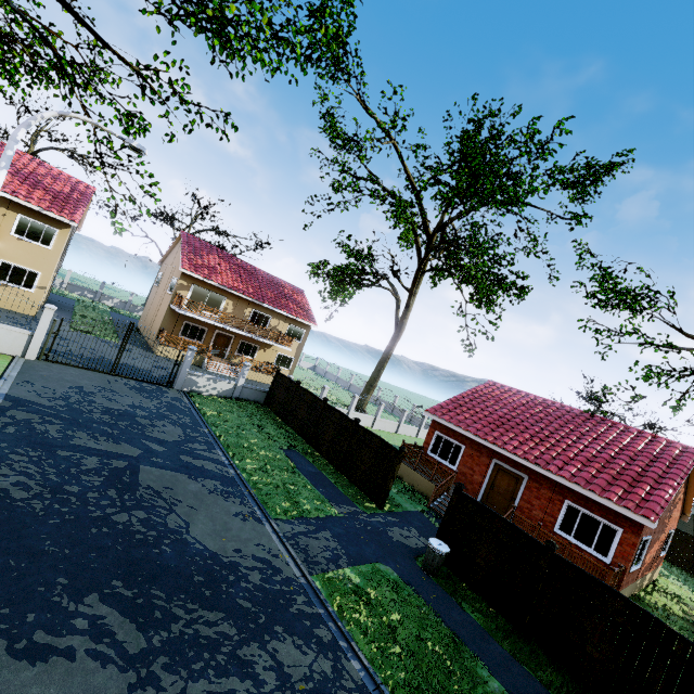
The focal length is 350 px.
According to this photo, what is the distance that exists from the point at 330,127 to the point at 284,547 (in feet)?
121

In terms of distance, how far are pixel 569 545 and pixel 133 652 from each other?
13671mm

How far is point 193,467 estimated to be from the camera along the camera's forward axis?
11.6 m

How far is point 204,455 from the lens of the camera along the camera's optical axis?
12734 mm

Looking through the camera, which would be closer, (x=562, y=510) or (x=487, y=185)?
(x=562, y=510)

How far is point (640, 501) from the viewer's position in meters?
13.0

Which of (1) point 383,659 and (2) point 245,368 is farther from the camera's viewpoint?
(2) point 245,368

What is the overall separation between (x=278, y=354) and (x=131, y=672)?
2941 cm

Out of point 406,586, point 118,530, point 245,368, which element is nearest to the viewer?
point 118,530

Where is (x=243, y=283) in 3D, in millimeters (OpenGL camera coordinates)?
(-9317, 5707, -31219)

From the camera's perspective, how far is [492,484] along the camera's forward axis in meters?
17.0

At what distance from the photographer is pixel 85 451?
1005 cm

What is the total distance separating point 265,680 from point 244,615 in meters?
1.27

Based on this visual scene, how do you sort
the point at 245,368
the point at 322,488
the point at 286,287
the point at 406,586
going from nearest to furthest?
the point at 406,586 → the point at 322,488 → the point at 245,368 → the point at 286,287

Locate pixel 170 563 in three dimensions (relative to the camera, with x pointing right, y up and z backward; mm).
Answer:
(-3707, -4552, -7301)

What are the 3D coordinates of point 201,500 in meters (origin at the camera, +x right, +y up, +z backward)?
(-4.18, -4.39, -9.94)

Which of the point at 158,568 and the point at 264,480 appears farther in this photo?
the point at 264,480

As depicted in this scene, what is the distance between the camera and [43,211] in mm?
21562

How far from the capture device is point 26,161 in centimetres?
2380

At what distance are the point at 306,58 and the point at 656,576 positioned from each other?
130 feet

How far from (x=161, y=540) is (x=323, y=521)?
16.6 ft

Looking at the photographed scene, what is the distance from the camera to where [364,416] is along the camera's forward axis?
28.6 meters

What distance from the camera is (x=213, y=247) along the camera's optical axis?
32.6 meters
